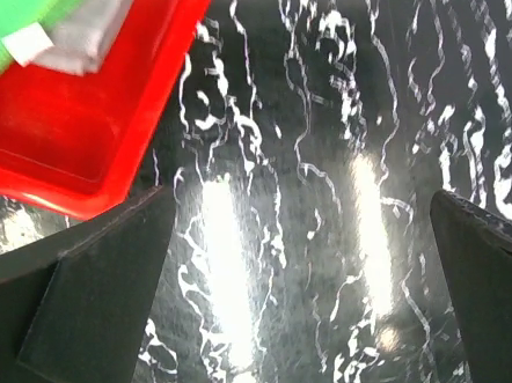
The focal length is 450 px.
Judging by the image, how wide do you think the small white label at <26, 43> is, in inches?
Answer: 1.0in
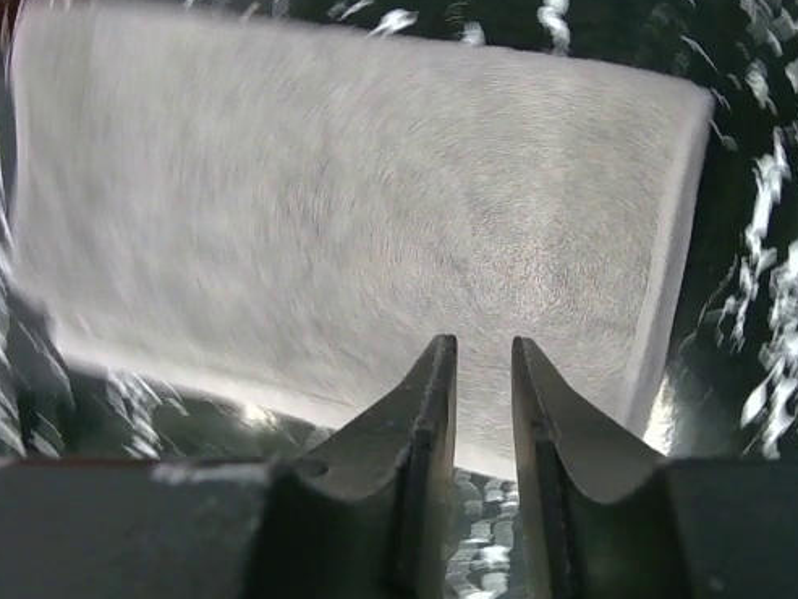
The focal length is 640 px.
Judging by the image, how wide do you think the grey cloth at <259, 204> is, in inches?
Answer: 7.8in
